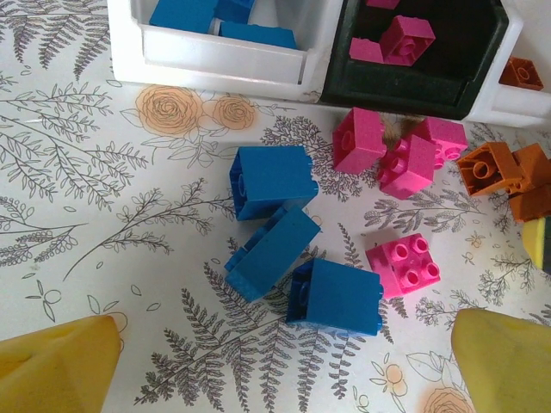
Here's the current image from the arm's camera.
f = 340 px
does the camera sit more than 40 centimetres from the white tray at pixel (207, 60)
no
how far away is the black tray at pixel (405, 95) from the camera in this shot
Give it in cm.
22.9 centimetres.
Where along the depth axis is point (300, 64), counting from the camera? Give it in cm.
Estimated at 20.0 centimetres.
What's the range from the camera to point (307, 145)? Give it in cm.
I'd say 23.3 centimetres.
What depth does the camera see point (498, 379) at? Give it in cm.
Estimated at 7.5 centimetres.
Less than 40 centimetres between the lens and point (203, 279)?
yes
